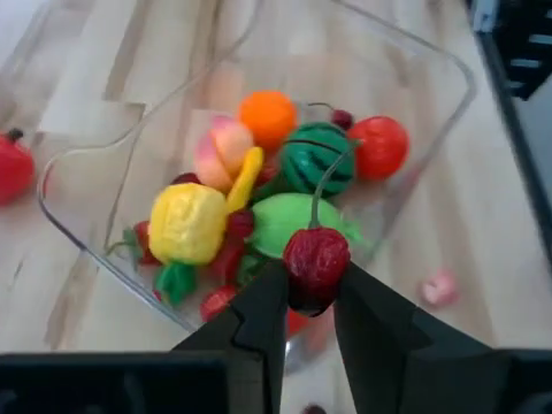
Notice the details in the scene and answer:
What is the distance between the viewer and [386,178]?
33.9 centimetres

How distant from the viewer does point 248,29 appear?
42.3 cm

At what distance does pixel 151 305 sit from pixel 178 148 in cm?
14.0

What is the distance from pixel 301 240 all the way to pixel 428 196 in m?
0.268

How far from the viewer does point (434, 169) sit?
350 mm

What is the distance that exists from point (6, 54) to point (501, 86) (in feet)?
1.728

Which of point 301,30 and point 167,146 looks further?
point 301,30

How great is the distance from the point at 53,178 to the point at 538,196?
43.1 centimetres

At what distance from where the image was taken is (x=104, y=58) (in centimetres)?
38.0

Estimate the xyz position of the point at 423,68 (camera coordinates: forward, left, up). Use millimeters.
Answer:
(420, -167, 156)

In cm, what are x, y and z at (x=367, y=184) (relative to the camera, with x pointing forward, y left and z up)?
(33.3, -8.2, 2.0)

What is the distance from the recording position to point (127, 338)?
25.3 cm

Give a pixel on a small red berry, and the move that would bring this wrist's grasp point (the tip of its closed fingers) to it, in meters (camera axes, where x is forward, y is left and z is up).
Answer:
[315, 259], offset (-0.012, -0.001, 0.007)

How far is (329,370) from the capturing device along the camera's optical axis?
255mm

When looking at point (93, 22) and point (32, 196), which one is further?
point (93, 22)

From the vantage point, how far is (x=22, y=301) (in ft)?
0.846

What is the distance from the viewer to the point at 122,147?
0.329 m

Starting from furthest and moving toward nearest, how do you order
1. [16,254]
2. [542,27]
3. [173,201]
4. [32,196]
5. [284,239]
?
[542,27], [32,196], [16,254], [284,239], [173,201]
